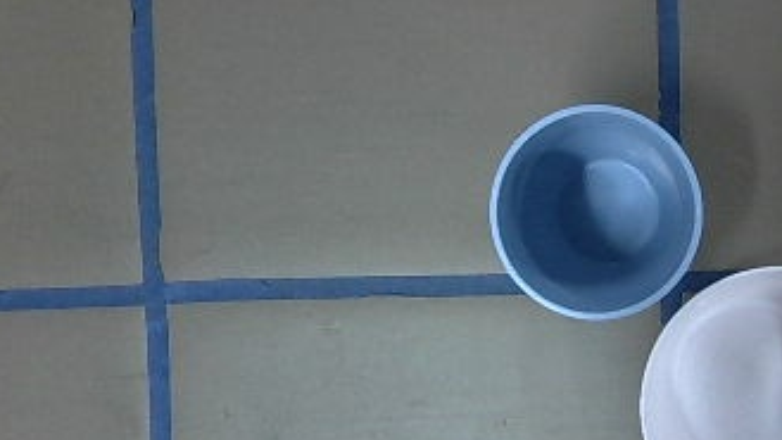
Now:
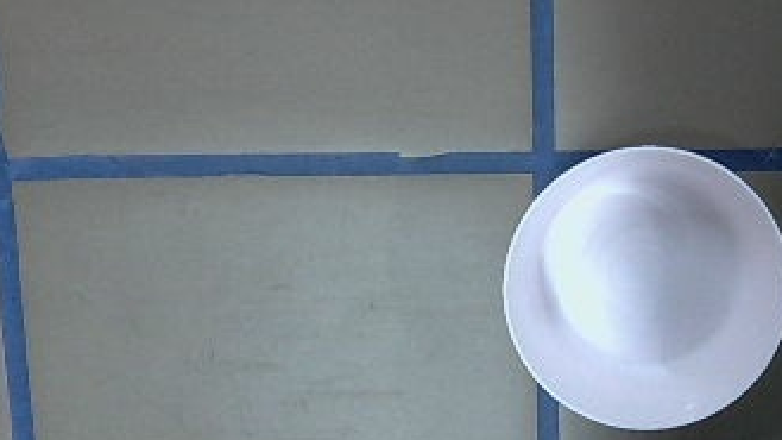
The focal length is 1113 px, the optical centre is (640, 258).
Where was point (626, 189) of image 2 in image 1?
[754, 306]
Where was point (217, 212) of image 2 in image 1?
[359, 332]
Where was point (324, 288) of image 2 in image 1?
[459, 405]
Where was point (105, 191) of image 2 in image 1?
[255, 313]
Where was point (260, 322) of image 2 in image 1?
[397, 438]
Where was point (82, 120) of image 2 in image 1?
[235, 245]
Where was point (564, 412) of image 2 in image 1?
out of view
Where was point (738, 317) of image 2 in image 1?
out of view
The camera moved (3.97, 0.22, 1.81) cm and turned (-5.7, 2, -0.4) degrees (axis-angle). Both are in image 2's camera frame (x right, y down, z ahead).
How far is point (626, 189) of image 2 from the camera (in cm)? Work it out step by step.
In image 1: (754, 306)
Lens distortion: small
Corrected for the turn = (754, 306) rotated by (5.7, -2, 0.4) degrees = (715, 196)
Disparity in x = 715 − 626 = 89 px
Pixels from centre = 715 − 640 = 75 px
Depth = (focal length × move right − pixels from centre × move ahead) ÷ disparity = (1113 × 3.97 − 75 × 1.81) ÷ 89 = (4418.61 − 135.75) ÷ 89 = 4282.86 ÷ 89 = 48.1 cm
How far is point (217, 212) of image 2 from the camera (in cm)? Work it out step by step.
In image 1: (359, 332)
Lens distortion: small
Corrected for the turn = (359, 332) rotated by (5.7, -2, 0.4) degrees = (318, 219)
Disparity in x = 318 − 217 = 101 px
Pixels from centre = 318 − 640 = -322 px
Depth = (focal length × move right − pixels from centre × move ahead) ÷ disparity = (1113 × 3.97 − (-322) × 1.81) ÷ 101 = (4418.61 − (-582.82)) ÷ 101 = 5001.43 ÷ 101 = 49.5 cm
